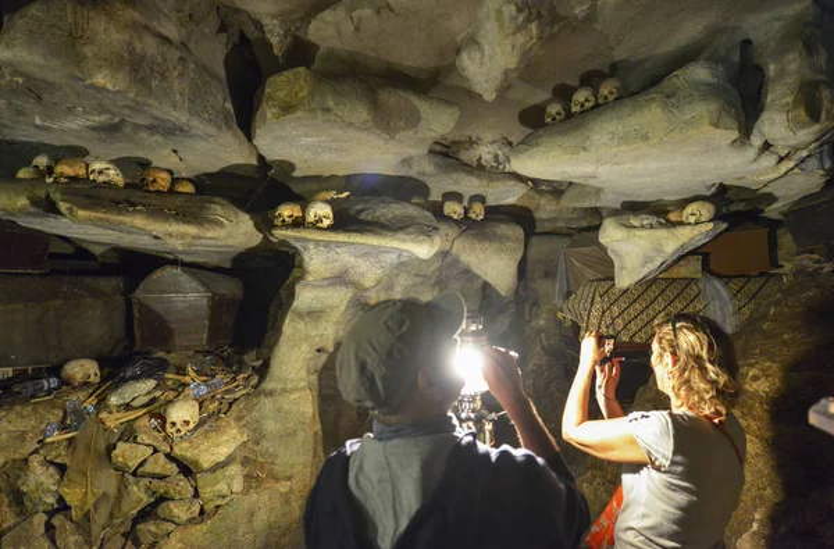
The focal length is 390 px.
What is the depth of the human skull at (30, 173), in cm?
374.6
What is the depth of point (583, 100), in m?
3.705
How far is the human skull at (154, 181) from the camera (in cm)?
410.2
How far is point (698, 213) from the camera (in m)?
4.328
